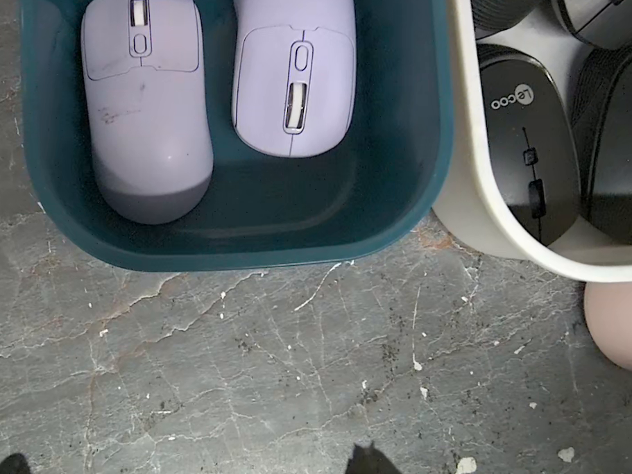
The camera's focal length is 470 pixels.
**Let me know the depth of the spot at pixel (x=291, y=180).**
9.6 inches

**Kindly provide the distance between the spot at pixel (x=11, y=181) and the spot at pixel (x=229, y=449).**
6.6 inches

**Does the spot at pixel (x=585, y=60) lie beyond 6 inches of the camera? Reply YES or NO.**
YES

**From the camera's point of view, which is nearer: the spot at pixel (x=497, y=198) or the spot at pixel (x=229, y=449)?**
the spot at pixel (x=497, y=198)

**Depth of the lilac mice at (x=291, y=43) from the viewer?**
8.3 inches

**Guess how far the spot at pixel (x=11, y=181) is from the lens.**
8.2 inches

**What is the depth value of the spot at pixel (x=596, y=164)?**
10.4 inches

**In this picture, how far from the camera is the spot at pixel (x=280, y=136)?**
8.8 inches

